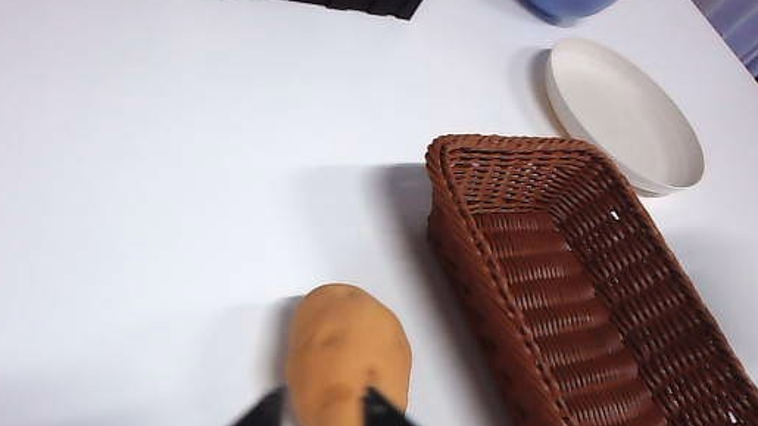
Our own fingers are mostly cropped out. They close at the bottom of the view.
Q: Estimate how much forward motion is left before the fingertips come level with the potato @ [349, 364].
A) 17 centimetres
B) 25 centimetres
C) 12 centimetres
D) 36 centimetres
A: A
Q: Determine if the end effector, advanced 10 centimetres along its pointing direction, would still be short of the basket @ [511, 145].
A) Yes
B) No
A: A
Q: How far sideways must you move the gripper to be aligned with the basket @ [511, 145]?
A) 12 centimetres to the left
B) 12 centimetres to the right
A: B
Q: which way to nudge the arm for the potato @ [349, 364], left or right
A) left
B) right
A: B
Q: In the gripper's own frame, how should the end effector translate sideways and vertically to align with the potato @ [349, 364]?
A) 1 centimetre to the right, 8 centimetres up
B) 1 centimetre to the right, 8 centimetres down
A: B
